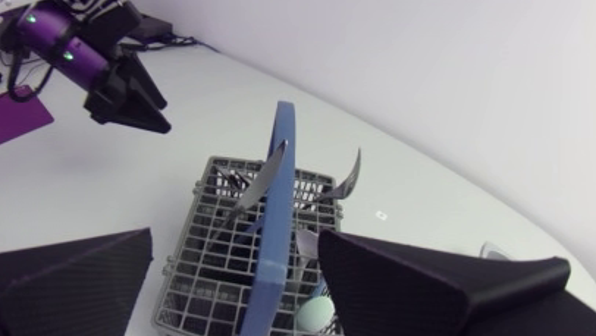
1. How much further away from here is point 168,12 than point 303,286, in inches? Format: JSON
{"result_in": 30.6}
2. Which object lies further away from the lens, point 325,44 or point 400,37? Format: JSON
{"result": "point 325,44"}
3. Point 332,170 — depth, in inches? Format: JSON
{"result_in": 24.0}
